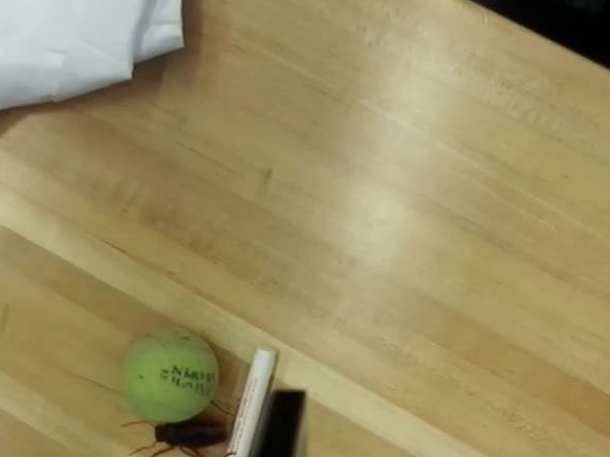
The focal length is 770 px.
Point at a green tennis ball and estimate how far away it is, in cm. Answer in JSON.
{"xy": [168, 375], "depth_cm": 49.6}
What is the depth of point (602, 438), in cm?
51.8
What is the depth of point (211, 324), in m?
0.554
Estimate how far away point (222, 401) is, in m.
0.559
